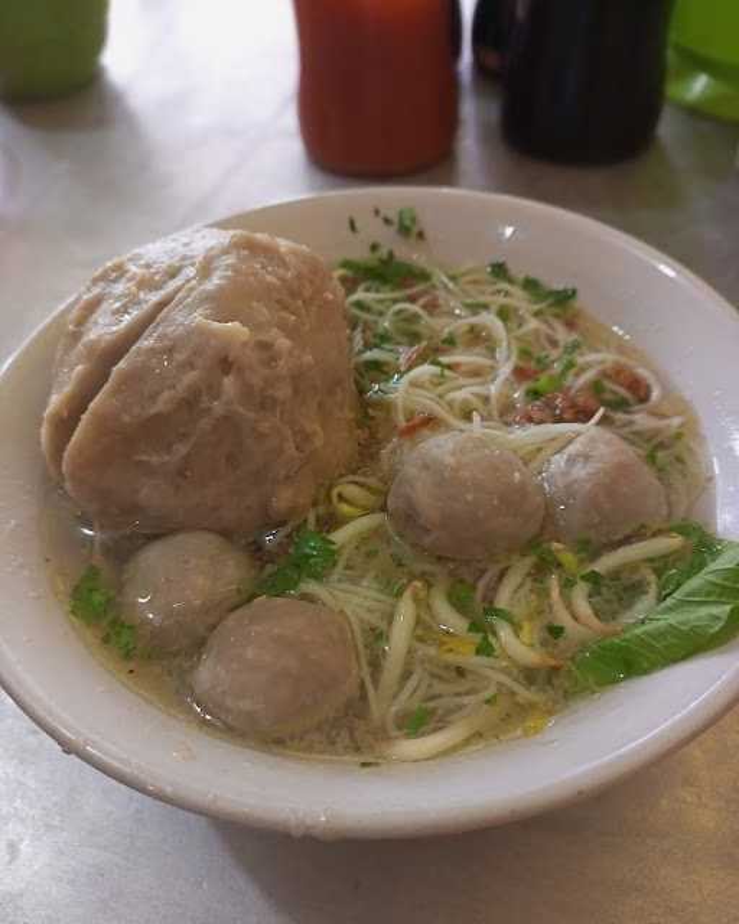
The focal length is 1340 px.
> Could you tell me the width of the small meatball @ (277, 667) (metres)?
0.037
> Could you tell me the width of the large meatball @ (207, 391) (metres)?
0.082
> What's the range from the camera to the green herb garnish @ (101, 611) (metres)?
0.320
